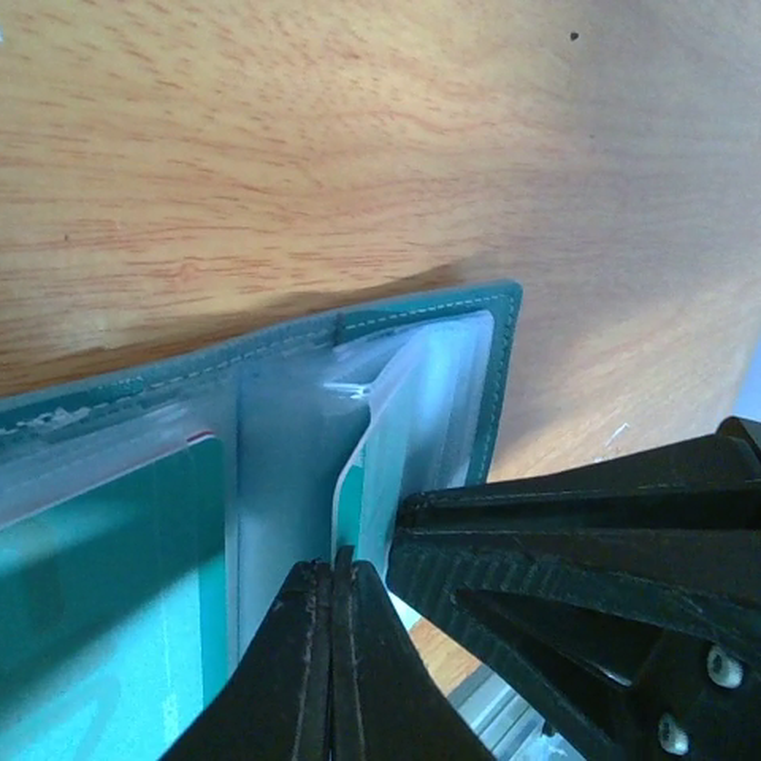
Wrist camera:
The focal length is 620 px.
**Should you shift left or right to be lined up with the teal card at [67, 634]?**
left

